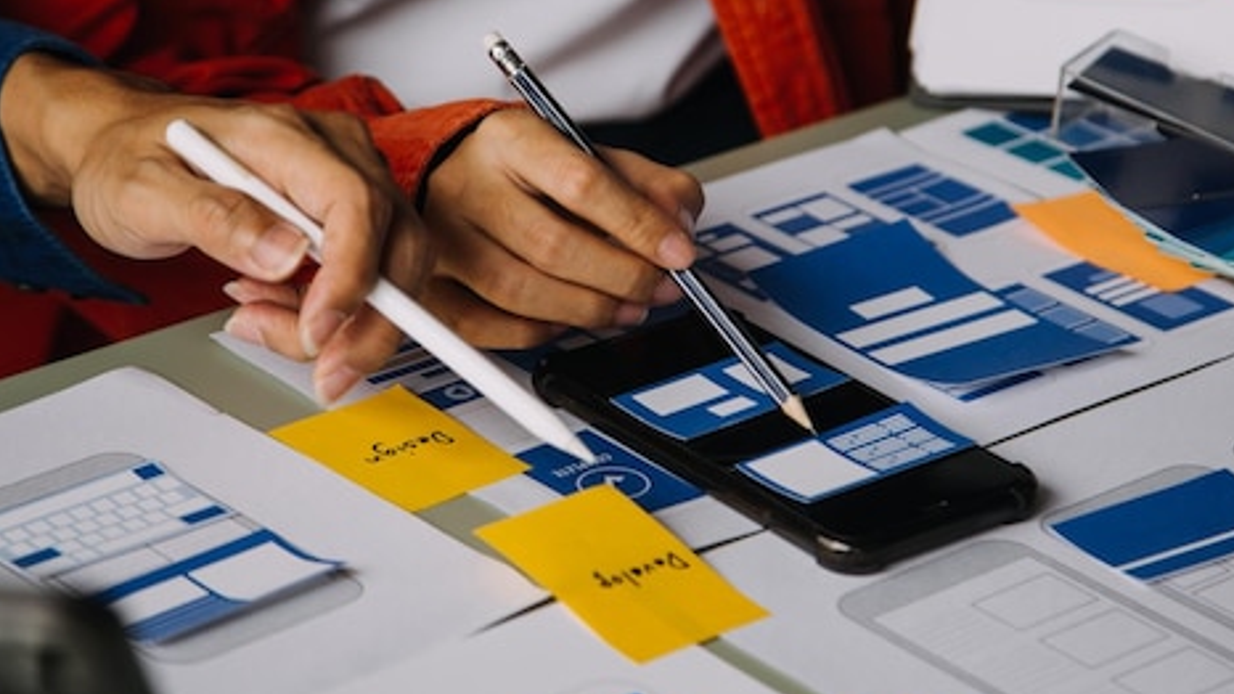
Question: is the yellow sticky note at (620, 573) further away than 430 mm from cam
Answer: yes

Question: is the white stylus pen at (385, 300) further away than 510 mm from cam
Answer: yes

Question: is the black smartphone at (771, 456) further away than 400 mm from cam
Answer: yes

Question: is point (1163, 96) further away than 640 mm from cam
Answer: yes

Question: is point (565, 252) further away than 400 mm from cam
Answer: yes

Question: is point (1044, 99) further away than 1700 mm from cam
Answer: no

